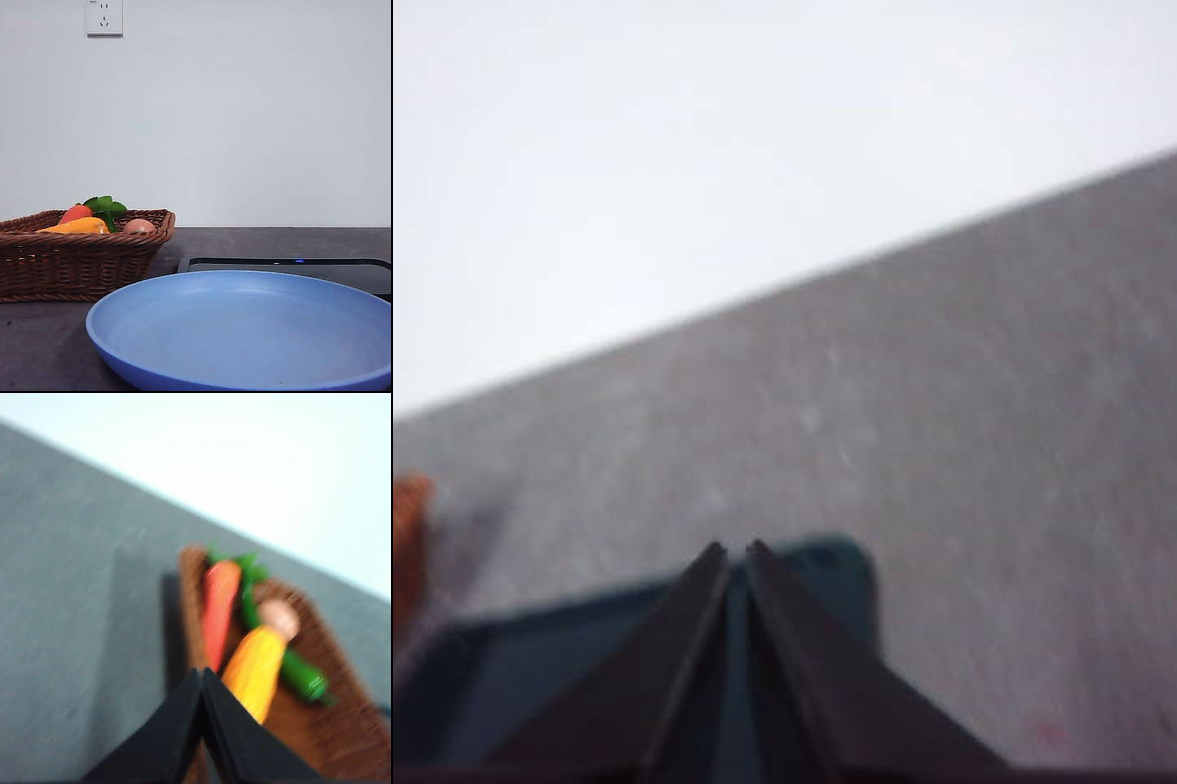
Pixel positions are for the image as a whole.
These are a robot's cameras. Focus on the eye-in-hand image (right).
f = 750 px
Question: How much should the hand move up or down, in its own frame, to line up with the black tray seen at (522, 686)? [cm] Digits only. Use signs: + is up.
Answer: -20.5

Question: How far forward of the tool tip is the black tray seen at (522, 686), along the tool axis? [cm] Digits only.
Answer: 19.1

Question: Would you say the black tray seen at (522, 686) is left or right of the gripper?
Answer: left

